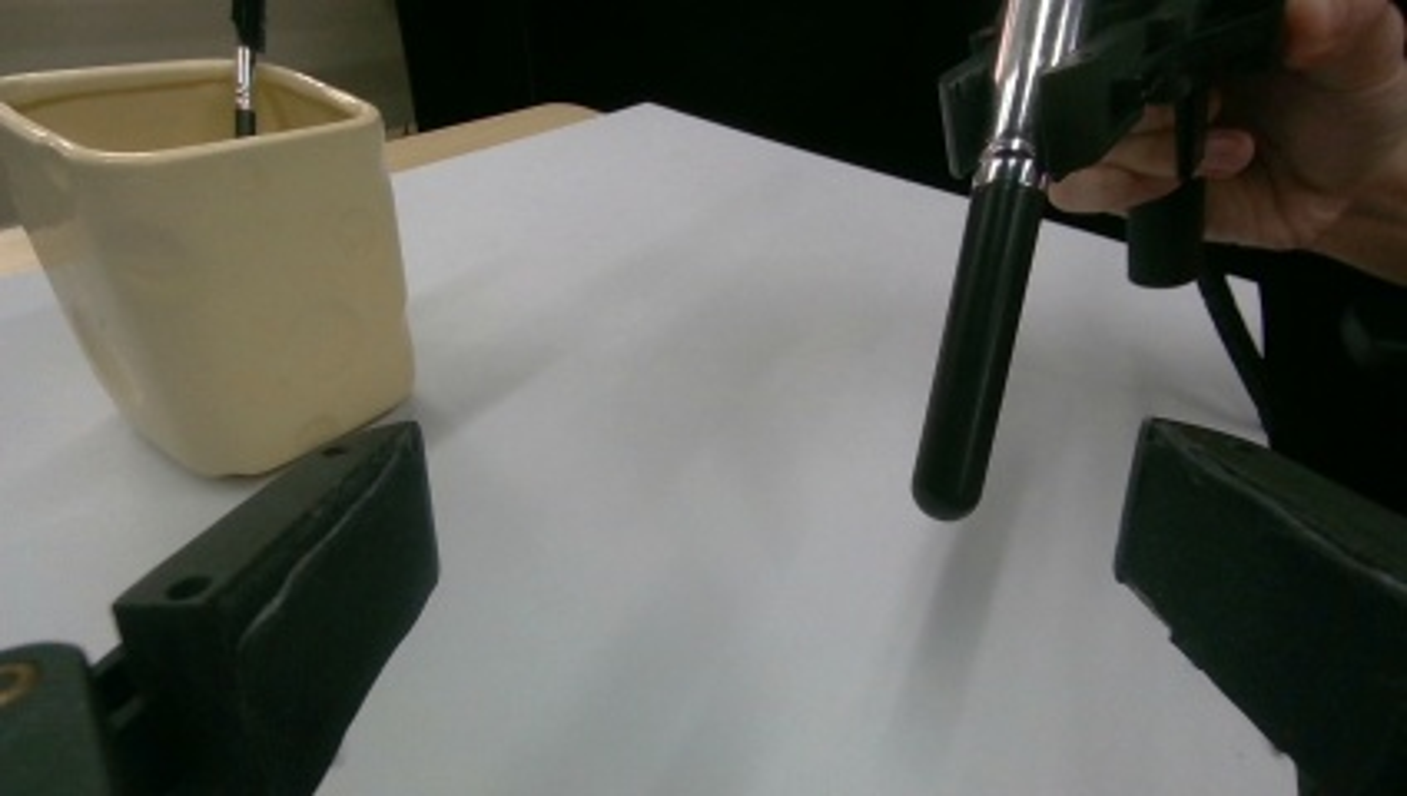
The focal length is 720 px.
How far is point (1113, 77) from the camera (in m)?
0.155
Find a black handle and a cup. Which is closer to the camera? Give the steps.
Black handle: at (1010, 203), depth ≈ 16.0 cm
Cup: at (217, 240), depth ≈ 18.4 cm
Compare the depths: 16.0 < 18.4
Closer to the camera: black handle
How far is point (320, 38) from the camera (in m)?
1.488
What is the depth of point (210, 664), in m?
0.055
